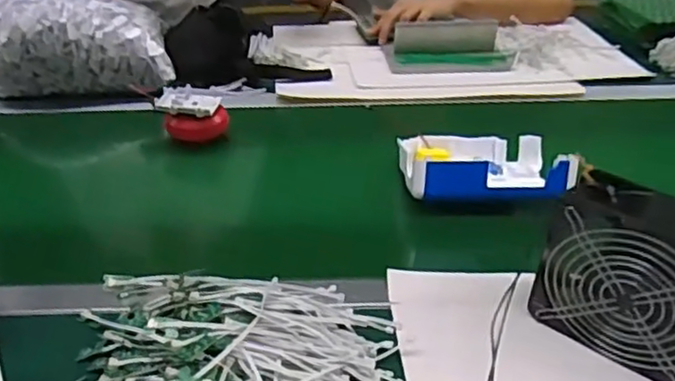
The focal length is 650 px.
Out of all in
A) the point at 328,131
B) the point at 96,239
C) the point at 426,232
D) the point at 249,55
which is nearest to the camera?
the point at 426,232

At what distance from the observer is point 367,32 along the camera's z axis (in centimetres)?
116.9

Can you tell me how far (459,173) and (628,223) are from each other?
20.8 centimetres

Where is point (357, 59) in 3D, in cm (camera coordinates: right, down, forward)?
(3.1, -22.1, 112.7)

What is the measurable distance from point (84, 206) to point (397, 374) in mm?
910

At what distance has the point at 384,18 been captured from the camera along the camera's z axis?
45.96 inches

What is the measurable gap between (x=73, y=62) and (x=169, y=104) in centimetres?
18.7

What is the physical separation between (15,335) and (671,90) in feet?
3.355

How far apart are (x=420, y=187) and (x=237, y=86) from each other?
409mm

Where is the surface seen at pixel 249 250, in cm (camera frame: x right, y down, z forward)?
(-22.7, 15.5, 165.7)

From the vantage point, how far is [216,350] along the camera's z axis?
534 mm

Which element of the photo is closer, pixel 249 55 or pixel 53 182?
pixel 249 55

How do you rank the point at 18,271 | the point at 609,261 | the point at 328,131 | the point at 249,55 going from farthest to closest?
the point at 328,131, the point at 18,271, the point at 249,55, the point at 609,261

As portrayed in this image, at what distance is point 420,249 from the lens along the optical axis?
801 mm

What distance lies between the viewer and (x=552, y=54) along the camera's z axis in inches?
45.32

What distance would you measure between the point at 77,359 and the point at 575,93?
81.2 centimetres

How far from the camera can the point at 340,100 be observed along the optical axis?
1.014m

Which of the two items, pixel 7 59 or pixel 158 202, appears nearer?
pixel 7 59

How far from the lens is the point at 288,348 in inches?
22.17

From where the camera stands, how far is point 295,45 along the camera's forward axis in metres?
1.175

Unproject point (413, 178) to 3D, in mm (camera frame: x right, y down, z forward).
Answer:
(85, -13, 760)

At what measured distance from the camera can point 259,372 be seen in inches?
20.92

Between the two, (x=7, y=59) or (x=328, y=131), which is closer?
(x=7, y=59)
